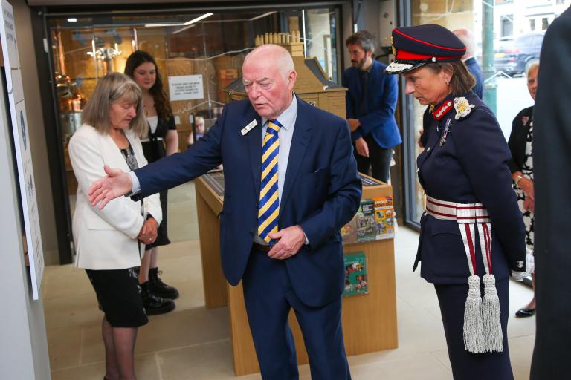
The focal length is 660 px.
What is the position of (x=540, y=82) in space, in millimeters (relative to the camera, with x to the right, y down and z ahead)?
(334, -141, 870)

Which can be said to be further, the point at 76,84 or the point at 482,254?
the point at 76,84

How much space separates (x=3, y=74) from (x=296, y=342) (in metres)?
2.23

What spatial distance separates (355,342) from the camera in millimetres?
3797

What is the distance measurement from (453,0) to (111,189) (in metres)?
4.12

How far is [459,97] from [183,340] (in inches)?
103

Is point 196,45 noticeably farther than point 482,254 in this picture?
Yes

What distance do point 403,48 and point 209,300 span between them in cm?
286

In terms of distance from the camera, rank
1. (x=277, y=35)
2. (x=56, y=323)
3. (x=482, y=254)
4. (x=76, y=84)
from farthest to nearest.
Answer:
(x=76, y=84) > (x=56, y=323) > (x=277, y=35) > (x=482, y=254)

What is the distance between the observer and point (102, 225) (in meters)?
3.21

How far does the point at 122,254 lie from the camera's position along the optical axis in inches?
127

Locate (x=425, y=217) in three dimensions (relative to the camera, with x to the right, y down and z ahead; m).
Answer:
(0.54, 0.11, 2.55)

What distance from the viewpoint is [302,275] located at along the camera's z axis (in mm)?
2619

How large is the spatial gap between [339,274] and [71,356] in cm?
214

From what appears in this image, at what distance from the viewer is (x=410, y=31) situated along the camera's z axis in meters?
2.48

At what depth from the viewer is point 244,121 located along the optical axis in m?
2.62

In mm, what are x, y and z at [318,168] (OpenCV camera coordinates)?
(128, -85, 2582)

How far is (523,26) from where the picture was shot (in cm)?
462

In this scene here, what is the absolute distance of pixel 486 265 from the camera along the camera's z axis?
2.37 metres

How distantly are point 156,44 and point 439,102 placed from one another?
14.4ft

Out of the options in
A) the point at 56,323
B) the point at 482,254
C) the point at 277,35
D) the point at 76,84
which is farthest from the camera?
the point at 76,84

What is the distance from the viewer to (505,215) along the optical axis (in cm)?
230
